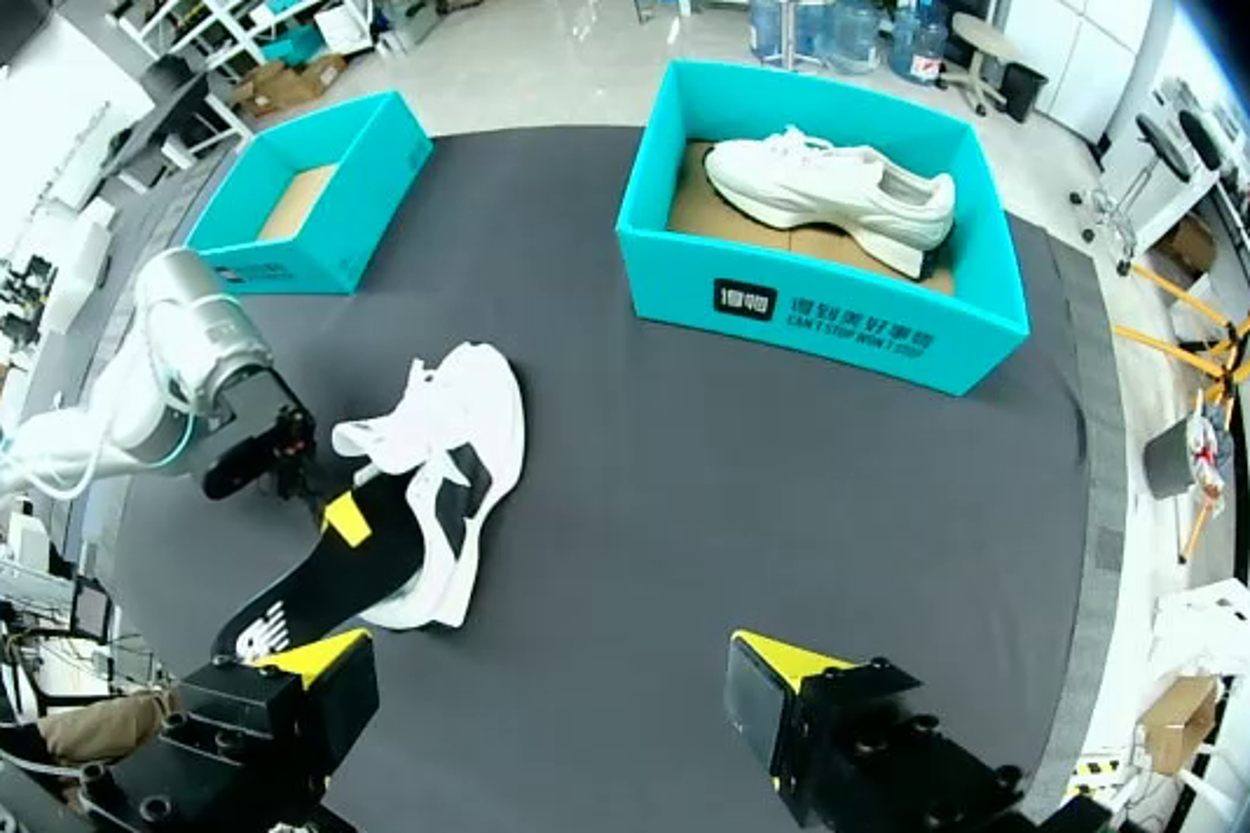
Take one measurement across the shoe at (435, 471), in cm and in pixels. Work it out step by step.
Actual span ≈ 25.4 cm
Opposite edges: (416, 360), (462, 620)
Span in the image = √((462 − 416)² + (620 − 360)²) = 264 px
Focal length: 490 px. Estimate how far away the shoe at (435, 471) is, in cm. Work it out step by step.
Depth = focal length × actual span ÷ span in the image = 490 × 25.4 ÷ 264 = 47.1 cm
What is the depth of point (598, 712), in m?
0.412
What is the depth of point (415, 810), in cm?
42.7
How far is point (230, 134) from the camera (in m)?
2.624
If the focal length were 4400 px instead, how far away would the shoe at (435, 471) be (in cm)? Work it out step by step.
Depth = focal length × actual span ÷ span in the image = 4400 × 25.4 ÷ 264 = 423.3 cm
